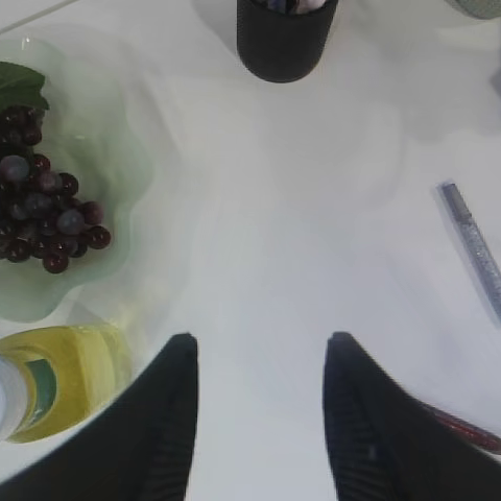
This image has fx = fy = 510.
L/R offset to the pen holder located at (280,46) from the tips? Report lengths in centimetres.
1.8 cm right
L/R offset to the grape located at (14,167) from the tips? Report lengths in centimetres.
16.8 cm left
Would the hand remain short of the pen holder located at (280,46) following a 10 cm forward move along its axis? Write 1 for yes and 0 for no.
1
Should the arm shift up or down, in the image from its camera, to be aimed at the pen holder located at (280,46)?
Up
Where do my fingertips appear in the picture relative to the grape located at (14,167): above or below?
Below
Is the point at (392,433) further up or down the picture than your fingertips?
Down
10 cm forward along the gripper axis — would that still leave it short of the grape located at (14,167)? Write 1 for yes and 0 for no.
1
